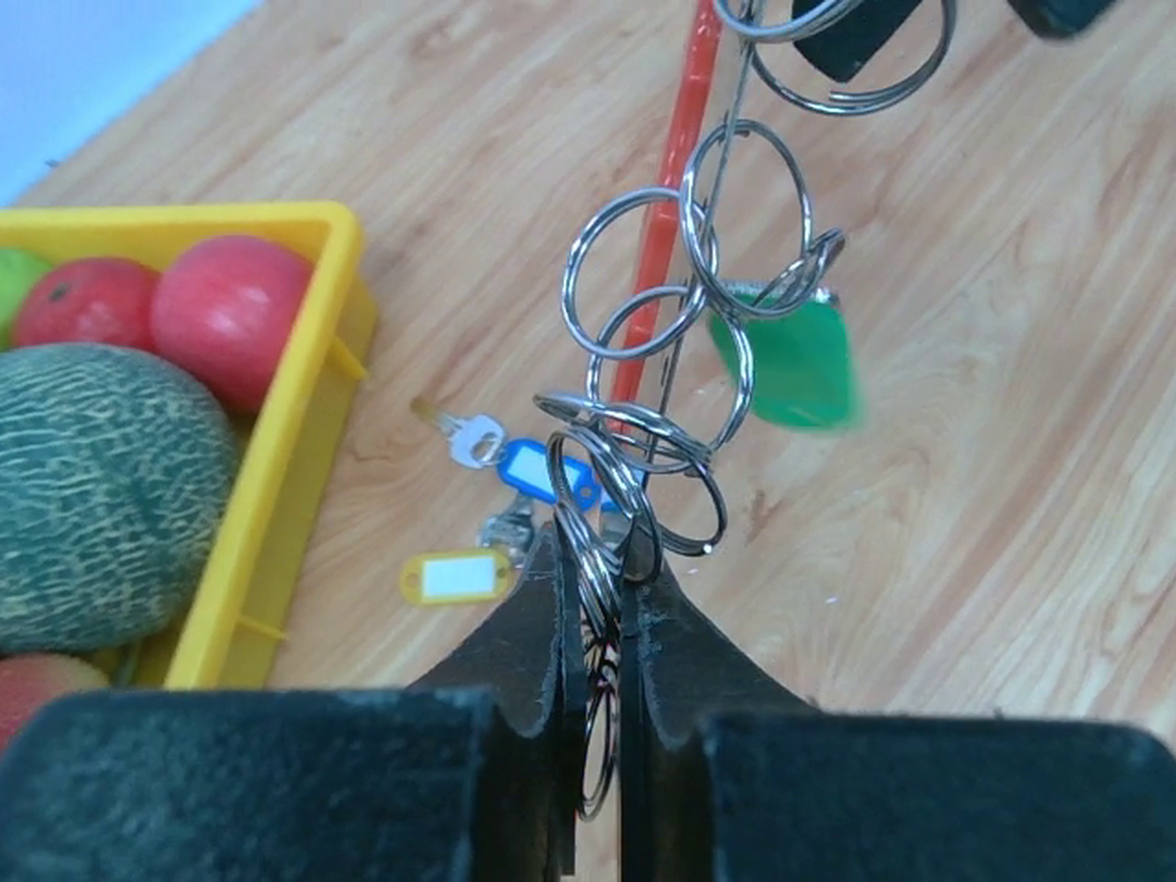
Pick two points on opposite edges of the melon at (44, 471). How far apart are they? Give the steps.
True size ~ 10.5 cm
Endpoints: (42, 347), (49, 650)
Size in the image = sqrt((49 - 42)**2 + (650 - 347)**2) = 303 px
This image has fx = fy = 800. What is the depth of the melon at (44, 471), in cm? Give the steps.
Distance = focal length * true size / size in the image = 800 * 10.5 / 303 = 27.7 cm
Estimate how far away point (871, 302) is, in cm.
35.9
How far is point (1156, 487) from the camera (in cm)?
30.1
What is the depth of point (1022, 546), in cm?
29.9
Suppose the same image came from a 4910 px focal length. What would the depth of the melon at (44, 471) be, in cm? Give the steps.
Distance = focal length * true size / size in the image = 4910 * 10.5 / 303 = 170.1 cm
